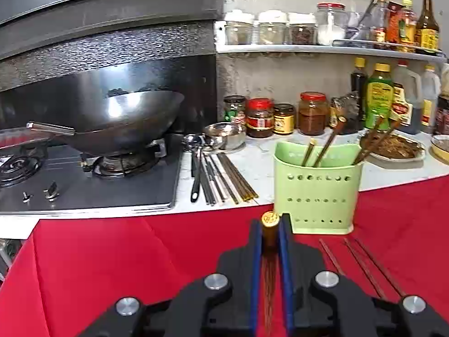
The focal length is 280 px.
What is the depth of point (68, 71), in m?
0.716
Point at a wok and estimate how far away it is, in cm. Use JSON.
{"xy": [136, 110], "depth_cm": 75.8}
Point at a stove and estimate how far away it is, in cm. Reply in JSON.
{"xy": [43, 179], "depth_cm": 58.5}
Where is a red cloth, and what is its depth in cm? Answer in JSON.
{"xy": [448, 247], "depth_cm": 39.8}
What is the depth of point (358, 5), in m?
0.752
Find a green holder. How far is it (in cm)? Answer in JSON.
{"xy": [318, 198], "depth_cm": 43.2}
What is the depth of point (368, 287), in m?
0.346
